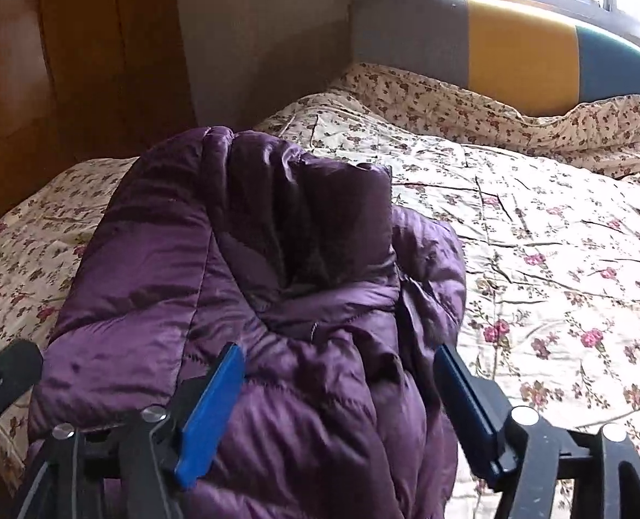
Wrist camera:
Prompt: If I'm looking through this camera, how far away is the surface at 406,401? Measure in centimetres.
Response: The surface at 406,401 sits 11.6 cm from the camera.

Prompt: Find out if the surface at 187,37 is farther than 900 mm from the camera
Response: Yes.

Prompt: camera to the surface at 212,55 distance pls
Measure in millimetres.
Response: From the lens, the surface at 212,55 is about 1356 mm away.

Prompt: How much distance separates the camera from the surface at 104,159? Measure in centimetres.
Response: The range from the camera to the surface at 104,159 is 66.1 cm.

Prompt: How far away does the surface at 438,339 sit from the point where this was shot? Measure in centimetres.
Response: The camera sees the surface at 438,339 at a depth of 14.7 cm.

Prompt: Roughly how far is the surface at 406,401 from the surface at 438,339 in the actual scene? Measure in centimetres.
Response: The estimated distance from the surface at 438,339 to the surface at 406,401 is 4.2 cm.

